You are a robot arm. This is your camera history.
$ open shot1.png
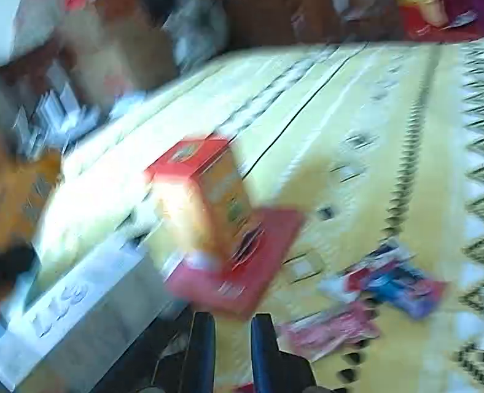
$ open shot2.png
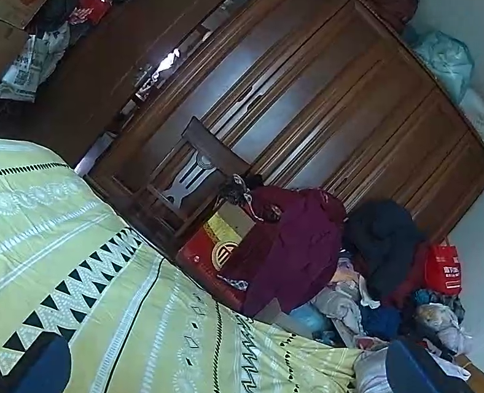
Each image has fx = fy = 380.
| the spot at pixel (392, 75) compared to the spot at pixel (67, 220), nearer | The spot at pixel (67, 220). |
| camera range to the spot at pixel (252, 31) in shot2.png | 1.96 metres. |
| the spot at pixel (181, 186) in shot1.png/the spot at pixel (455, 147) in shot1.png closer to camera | The spot at pixel (181, 186) in shot1.png. |
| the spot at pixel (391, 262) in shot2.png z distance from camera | 1.73 metres. |
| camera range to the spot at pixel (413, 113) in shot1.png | 0.64 metres. |
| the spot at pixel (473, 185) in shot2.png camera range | 2.15 metres. |
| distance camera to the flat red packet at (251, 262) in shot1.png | 0.43 metres. |
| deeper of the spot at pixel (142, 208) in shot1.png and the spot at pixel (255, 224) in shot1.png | The spot at pixel (142, 208) in shot1.png. |
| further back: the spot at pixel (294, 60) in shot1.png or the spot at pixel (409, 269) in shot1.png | The spot at pixel (294, 60) in shot1.png. |
